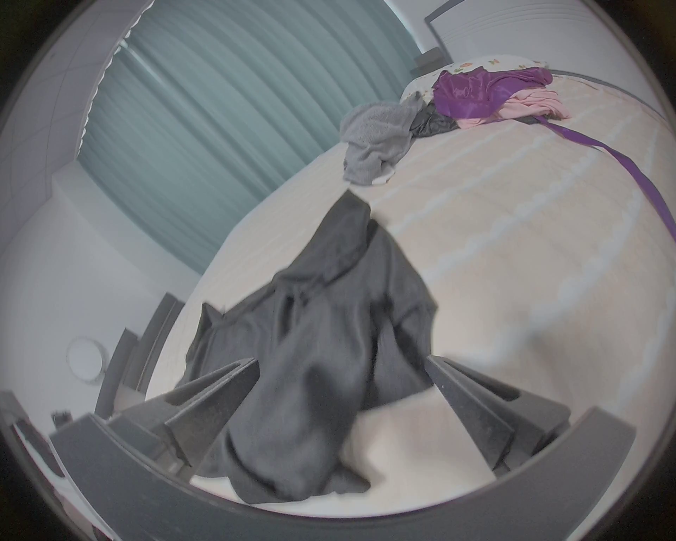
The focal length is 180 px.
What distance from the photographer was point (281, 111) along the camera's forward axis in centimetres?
105.5

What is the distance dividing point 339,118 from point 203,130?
1.123 m

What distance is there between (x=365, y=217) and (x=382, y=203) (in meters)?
0.075

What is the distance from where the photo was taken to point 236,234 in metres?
1.013

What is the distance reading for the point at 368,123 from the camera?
293 mm

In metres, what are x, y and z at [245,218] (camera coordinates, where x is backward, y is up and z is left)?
(-1.225, 0.379, 0.678)

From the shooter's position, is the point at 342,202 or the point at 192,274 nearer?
the point at 342,202

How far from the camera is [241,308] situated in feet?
0.966

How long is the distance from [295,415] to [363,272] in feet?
0.468

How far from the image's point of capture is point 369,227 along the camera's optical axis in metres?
0.216

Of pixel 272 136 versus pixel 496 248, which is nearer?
pixel 496 248

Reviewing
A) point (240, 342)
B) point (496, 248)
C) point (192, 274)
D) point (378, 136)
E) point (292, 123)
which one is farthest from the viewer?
point (192, 274)

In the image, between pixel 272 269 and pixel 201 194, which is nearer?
pixel 272 269

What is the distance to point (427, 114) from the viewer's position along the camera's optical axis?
30.0 cm

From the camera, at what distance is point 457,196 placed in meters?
0.170

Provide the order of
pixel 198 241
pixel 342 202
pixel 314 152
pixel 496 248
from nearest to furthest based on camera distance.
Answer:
pixel 496 248, pixel 342 202, pixel 314 152, pixel 198 241

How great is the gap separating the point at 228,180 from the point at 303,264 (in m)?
1.698

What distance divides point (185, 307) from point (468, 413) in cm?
110.4

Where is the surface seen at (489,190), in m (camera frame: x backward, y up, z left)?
(-0.147, 0.084, -0.159)

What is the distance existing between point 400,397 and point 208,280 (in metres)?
0.864

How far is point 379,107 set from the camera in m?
0.302

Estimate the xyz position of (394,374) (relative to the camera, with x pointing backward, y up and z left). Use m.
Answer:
(-0.109, -0.070, -0.038)

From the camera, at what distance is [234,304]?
1.124 feet
